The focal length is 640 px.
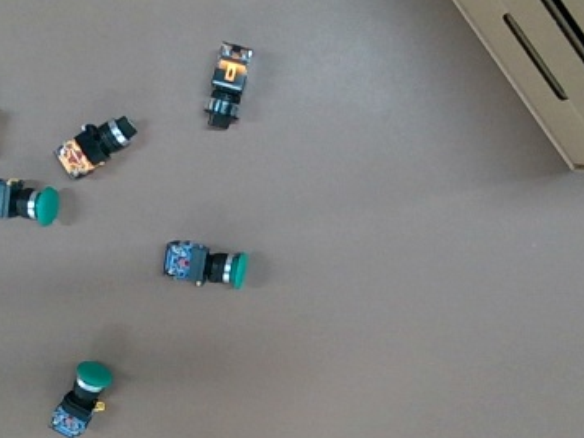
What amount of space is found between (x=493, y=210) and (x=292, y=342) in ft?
0.796

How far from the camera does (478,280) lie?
0.651 m

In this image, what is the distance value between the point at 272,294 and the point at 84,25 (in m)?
0.323

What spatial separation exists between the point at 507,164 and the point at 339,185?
166mm

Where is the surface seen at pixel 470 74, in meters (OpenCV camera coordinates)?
(0.170, -0.138, 0.627)

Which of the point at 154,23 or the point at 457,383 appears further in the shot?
the point at 457,383

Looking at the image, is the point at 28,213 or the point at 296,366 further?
the point at 296,366

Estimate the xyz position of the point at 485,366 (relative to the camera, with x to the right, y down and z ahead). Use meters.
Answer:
(0.201, 0.155, 0.661)

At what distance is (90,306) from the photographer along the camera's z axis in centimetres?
64.6

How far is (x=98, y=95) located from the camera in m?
0.622

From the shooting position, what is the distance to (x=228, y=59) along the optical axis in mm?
588

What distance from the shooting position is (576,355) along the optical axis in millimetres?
661

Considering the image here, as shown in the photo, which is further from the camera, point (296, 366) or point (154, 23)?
point (296, 366)

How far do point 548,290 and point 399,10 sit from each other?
315 millimetres

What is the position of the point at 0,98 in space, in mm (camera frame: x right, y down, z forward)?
(-289, -119, 621)

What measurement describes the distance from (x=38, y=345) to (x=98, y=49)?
31.1 cm

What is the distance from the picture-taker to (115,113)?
62.5 cm

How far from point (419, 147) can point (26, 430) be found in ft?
1.678

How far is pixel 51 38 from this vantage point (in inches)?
24.23

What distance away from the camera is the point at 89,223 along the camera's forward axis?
0.637m

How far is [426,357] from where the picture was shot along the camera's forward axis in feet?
2.161
